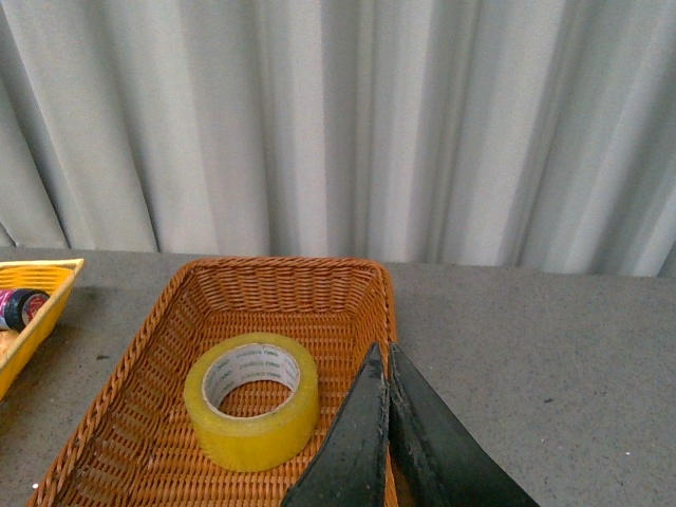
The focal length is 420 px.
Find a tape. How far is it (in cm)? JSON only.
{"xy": [243, 444], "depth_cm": 31.5}
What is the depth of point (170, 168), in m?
0.577
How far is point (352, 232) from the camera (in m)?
0.643
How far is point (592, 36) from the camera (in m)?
0.479
